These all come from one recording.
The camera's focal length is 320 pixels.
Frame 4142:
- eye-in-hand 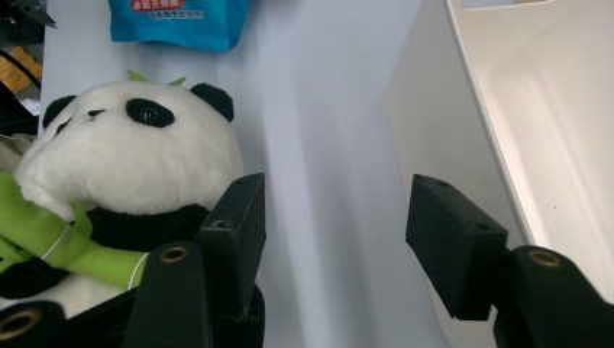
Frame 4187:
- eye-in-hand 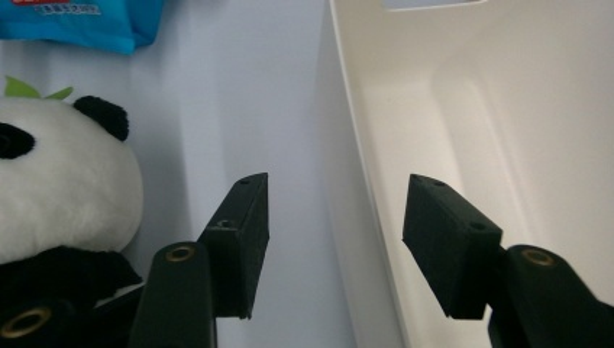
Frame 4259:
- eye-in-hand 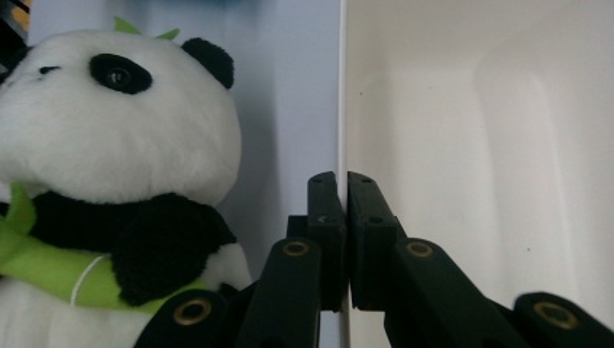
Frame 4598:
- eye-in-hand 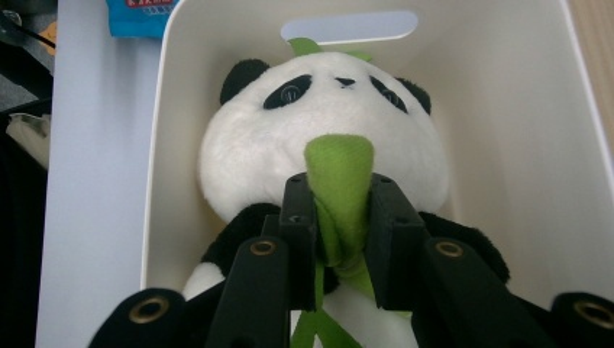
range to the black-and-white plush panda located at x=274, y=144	0.133 meters
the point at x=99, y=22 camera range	0.330 meters
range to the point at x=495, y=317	0.051 meters
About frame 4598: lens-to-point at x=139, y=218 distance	0.285 meters
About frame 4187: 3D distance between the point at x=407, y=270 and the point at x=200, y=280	0.223 meters
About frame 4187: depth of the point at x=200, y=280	0.059 meters
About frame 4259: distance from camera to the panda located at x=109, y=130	0.135 meters
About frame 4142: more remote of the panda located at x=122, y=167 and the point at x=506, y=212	the panda located at x=122, y=167
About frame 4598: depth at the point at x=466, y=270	0.062 meters
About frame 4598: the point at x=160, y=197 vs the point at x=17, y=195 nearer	the point at x=160, y=197
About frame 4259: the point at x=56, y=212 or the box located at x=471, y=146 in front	the point at x=56, y=212
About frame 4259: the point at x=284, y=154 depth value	0.242 meters
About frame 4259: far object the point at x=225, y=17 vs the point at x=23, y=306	the point at x=225, y=17
